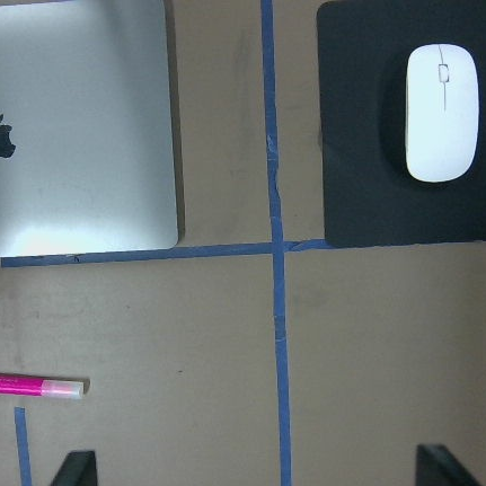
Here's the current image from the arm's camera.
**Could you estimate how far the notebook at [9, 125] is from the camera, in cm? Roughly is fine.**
45 centimetres

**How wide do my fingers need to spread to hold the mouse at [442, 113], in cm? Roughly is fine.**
6 centimetres

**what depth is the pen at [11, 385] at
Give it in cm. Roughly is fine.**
48 centimetres

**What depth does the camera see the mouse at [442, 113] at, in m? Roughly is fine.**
0.43 metres

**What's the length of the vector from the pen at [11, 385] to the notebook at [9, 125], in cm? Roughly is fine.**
23 centimetres

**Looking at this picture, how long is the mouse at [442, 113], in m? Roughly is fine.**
0.11 metres

